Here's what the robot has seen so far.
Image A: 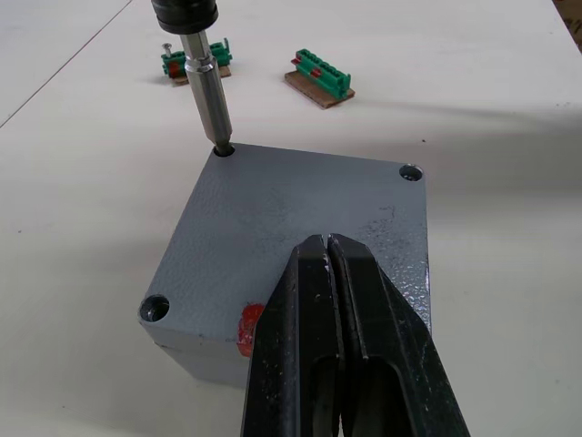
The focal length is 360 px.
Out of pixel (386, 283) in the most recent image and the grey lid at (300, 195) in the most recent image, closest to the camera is pixel (386, 283) in the most recent image.
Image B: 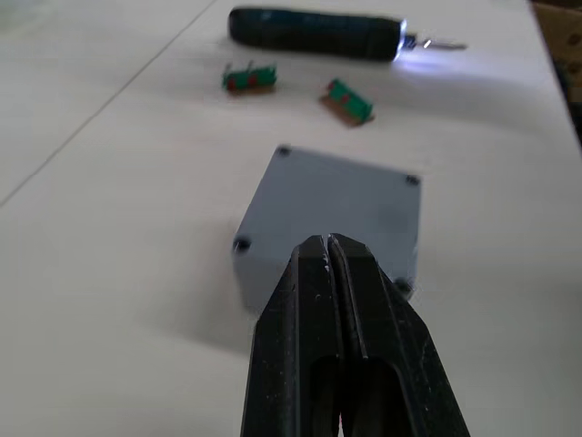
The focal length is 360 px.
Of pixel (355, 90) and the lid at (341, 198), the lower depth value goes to the lid at (341, 198).
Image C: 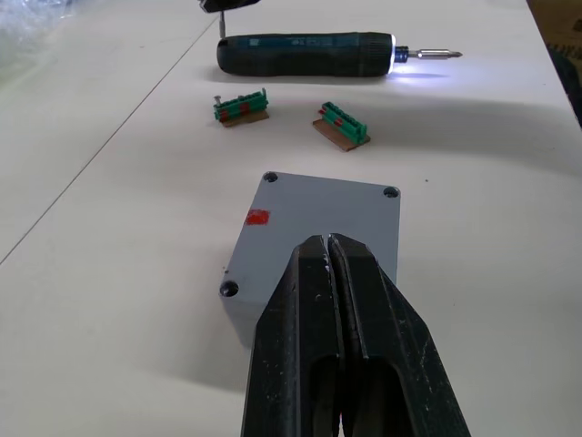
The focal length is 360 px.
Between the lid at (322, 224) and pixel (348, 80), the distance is 23.6 cm.
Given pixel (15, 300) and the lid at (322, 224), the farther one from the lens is pixel (15, 300).
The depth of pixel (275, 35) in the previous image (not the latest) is 33.5 cm.
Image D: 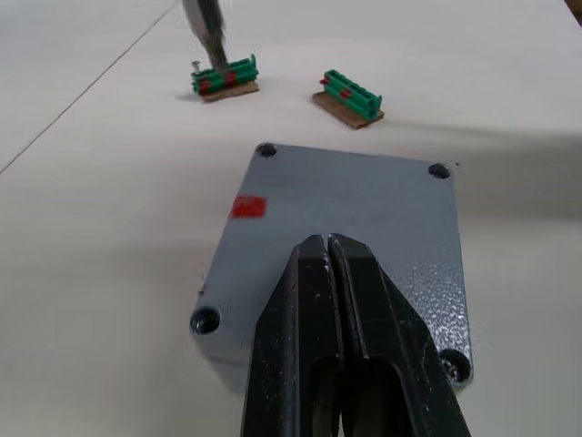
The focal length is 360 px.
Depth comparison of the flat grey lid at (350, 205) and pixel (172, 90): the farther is pixel (172, 90).
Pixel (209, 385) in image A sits 12.5 cm from the camera.
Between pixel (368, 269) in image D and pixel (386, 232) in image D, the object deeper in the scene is pixel (386, 232) in image D.
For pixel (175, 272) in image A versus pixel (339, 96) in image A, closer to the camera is pixel (175, 272) in image A.
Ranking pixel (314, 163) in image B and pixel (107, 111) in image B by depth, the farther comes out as pixel (107, 111) in image B.
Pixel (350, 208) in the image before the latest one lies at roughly 17.2 cm from the camera.
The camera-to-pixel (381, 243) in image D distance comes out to 10.7 cm.
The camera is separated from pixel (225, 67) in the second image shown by 33.1 cm.
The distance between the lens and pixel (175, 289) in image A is 9.5 cm.
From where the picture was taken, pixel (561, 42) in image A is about 28.7 cm away.
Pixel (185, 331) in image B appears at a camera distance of 17.2 cm.
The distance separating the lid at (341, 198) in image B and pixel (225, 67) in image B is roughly 22.5 cm.
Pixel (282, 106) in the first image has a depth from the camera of 23.1 cm.
